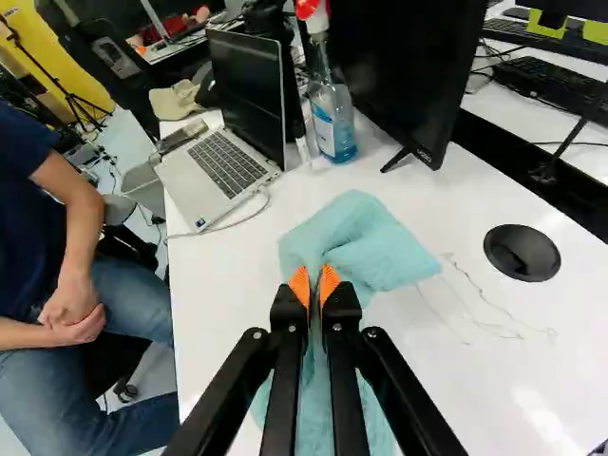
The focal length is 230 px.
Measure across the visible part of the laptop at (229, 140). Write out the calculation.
Physical size: about 36.0 cm
Endpoints: (195, 231), (268, 39)
Size in the image = sqrt((268 - 195)^2 + (231 - 39)^2) = 205 px
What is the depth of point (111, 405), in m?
1.02
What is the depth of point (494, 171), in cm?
38.8
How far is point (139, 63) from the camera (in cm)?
101.1
